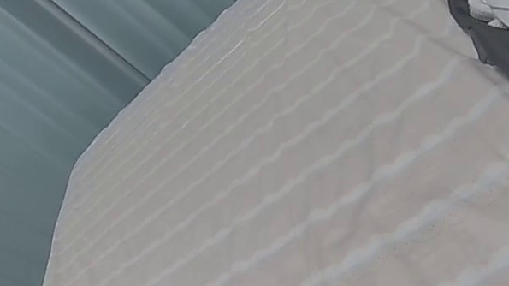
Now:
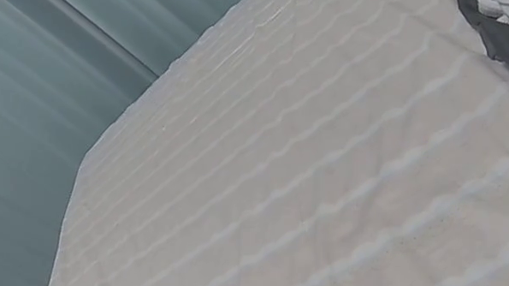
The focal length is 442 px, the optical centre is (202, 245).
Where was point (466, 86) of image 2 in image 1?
[458, 91]
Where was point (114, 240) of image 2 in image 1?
[106, 245]
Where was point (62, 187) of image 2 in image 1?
[55, 192]
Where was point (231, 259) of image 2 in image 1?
[223, 265]
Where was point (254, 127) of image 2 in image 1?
[245, 132]
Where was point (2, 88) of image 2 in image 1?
out of view
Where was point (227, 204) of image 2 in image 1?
[219, 209]
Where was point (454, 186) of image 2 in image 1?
[446, 191]
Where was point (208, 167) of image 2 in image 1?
[199, 172]
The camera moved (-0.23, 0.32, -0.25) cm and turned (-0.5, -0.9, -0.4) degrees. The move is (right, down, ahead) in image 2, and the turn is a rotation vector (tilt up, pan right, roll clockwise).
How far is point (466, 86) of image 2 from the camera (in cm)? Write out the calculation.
Match in image 1: (458, 91)
Lens distortion: too large to triangulate
Depth by eye ≈ 40.2 cm
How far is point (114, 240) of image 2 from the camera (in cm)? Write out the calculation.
Match in image 1: (106, 245)
Lens distortion: small
Corrected for the turn = (106, 245) rotated by (0.5, 0.9, 0.4) degrees = (113, 241)
Disparity in x = 113 − 114 = -1 px, too small to triangulate
Depth by eye ≈ 89.7 cm
